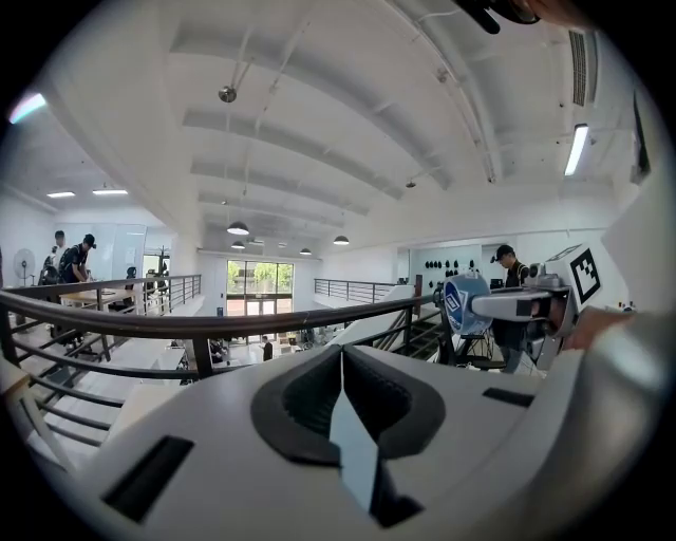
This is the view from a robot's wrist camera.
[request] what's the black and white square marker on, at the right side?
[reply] A white panel on the device at right.
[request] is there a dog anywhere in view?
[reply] No, no dog visible.
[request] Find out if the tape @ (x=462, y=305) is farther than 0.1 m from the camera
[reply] Yes.
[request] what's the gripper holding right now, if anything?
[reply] Nothing is clearly held between the dark gripper fingers.
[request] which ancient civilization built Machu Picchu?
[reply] The Inca built Machu Picchu in the 15th century.
